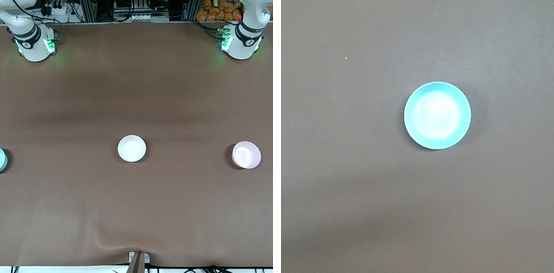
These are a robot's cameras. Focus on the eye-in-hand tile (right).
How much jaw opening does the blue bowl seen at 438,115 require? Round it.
Around 12 centimetres, I'd say.
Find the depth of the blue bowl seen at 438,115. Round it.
About 62 centimetres from the camera.
